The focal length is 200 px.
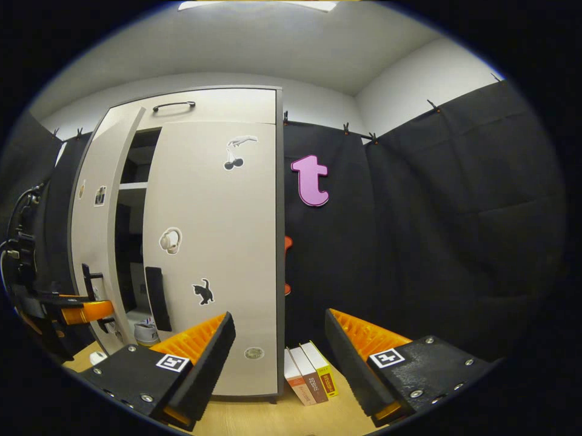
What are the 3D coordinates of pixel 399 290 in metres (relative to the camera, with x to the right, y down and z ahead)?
(0.547, 0.401, 0.786)

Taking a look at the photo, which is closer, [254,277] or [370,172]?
[254,277]

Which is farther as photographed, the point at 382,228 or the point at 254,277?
the point at 382,228

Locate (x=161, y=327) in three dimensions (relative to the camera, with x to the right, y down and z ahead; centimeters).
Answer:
(-22.4, 22.1, 23.1)

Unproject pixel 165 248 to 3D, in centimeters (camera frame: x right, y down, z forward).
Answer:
(-22.1, 6.1, 28.7)

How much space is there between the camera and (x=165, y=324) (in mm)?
235

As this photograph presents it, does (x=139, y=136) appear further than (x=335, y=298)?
No

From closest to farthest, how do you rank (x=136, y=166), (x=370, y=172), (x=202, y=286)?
(x=202, y=286)
(x=136, y=166)
(x=370, y=172)

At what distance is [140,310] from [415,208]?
1.277 meters

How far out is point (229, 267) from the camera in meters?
0.322

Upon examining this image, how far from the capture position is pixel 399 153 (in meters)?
0.857

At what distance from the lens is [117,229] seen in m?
0.472

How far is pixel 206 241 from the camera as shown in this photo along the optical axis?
31.4 cm

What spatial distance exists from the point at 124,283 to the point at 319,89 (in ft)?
7.504

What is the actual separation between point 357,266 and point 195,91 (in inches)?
39.53

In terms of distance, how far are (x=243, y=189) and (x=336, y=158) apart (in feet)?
2.335

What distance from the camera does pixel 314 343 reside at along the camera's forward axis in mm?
741

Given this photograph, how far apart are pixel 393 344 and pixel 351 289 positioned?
85.0 cm

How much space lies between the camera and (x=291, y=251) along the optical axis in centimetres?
75.8

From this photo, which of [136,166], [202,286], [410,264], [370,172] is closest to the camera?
[202,286]

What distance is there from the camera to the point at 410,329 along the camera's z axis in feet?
2.109

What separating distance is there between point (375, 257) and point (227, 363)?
855mm

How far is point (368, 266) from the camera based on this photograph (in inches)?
35.08
